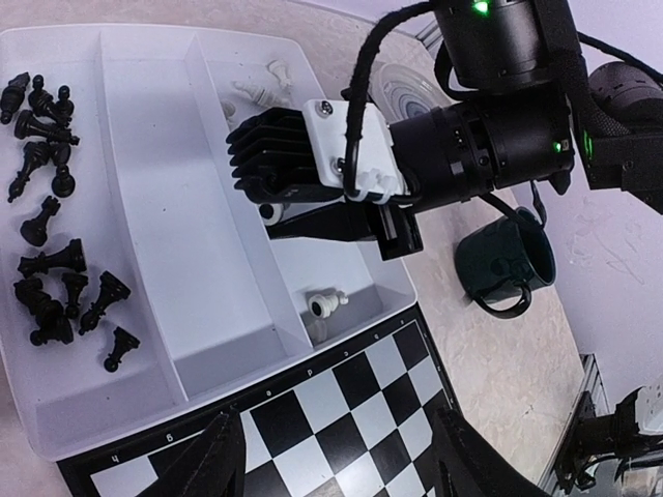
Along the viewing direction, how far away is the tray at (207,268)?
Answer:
0.221m
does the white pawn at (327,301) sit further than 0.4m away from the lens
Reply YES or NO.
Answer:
NO
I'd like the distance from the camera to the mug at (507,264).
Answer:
0.332m
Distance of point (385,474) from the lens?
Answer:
0.219m
